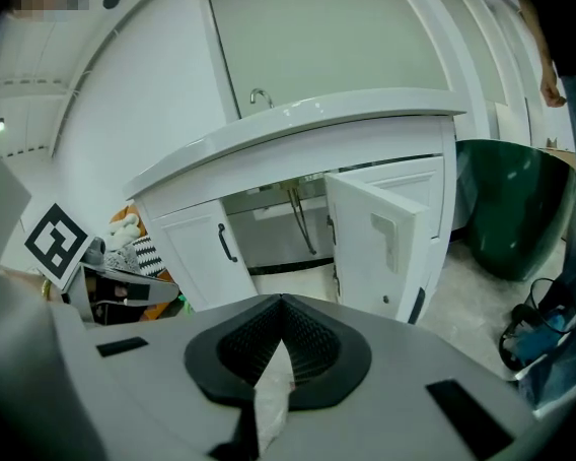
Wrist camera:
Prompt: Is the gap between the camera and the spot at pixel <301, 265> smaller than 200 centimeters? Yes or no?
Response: Yes

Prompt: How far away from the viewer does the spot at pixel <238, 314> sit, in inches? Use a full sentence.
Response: The spot at pixel <238, 314> lies at roughly 3.0 inches from the camera.

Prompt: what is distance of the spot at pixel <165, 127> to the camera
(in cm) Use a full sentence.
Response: The spot at pixel <165, 127> lies at roughly 69.1 centimeters from the camera.

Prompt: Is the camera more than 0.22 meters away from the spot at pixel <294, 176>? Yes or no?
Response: Yes

